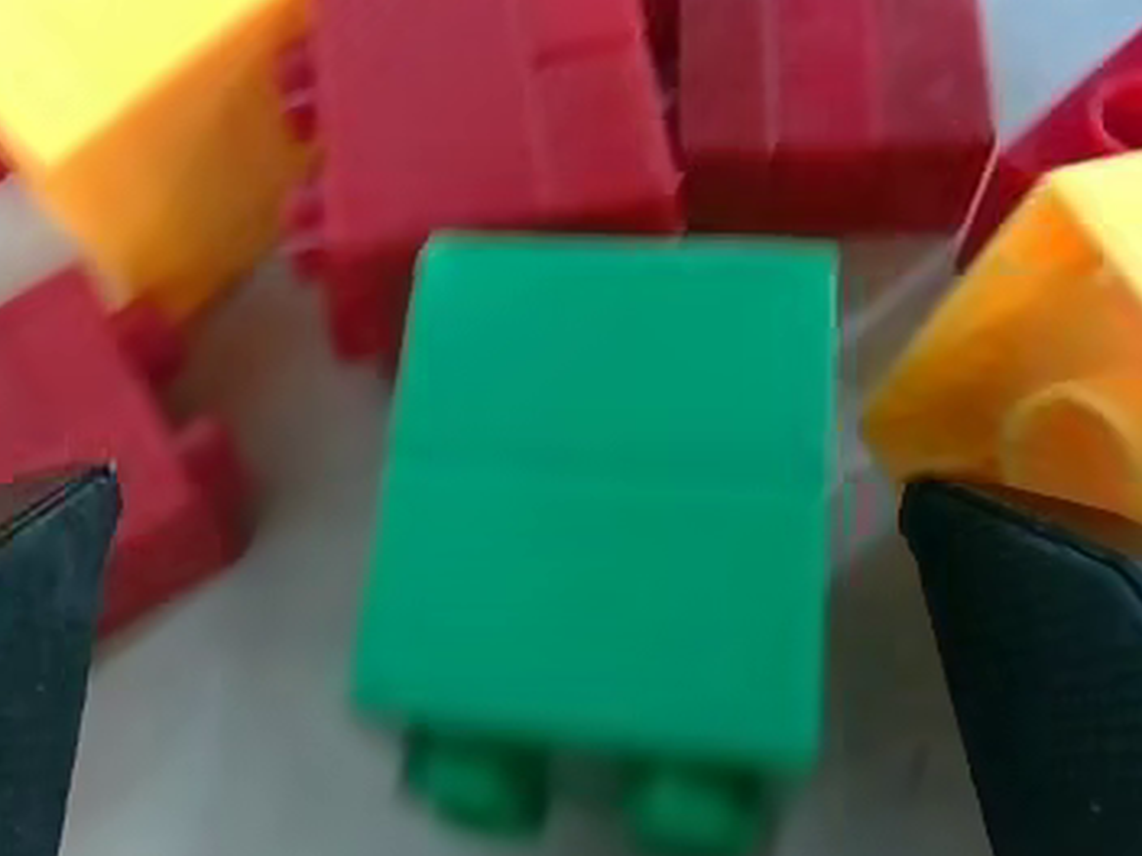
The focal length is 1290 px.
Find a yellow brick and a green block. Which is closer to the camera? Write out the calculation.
Yellow brick: at (108, 27), depth ~ 11.8 cm
Green block: at (598, 562), depth ~ 8.7 cm
Compare the depths: 8.7 < 11.8
Closer to the camera: green block
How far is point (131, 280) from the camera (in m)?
0.12
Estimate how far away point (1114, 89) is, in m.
0.11
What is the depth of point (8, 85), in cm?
11.6
